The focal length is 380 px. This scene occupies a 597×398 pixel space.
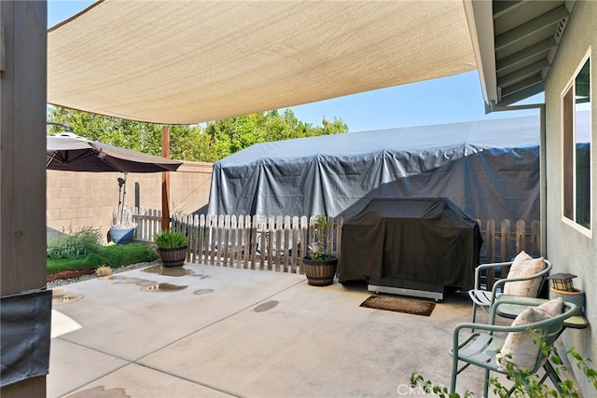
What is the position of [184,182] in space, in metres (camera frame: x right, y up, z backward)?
(-3.34, 0.49, -11.06)

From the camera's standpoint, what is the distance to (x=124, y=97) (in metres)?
5.15

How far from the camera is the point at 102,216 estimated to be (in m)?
8.80

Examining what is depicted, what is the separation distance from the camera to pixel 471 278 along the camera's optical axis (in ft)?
15.8

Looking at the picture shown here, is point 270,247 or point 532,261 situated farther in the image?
point 270,247

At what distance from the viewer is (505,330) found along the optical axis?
2055mm

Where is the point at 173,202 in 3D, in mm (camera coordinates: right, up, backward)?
(-3499, -105, -10633)

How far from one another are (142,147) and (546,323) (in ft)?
49.2

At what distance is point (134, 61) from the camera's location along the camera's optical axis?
3.95 meters

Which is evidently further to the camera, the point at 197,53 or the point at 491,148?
the point at 491,148

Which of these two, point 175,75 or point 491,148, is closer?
point 175,75

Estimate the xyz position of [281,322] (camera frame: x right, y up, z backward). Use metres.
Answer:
(-0.19, -1.36, -4.19)

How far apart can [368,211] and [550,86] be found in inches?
106

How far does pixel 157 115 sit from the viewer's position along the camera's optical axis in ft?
20.2

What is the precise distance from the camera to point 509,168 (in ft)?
21.4

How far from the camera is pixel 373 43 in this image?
3.51m

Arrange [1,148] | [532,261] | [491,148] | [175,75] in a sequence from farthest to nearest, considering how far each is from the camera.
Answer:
[491,148]
[175,75]
[532,261]
[1,148]

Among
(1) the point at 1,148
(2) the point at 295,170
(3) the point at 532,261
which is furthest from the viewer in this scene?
(2) the point at 295,170

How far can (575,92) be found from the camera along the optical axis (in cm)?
294

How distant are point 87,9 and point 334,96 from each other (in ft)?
10.4

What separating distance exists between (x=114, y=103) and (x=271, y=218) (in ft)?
10.8

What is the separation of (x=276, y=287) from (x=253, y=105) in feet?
9.14

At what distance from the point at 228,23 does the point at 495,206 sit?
5.57 m
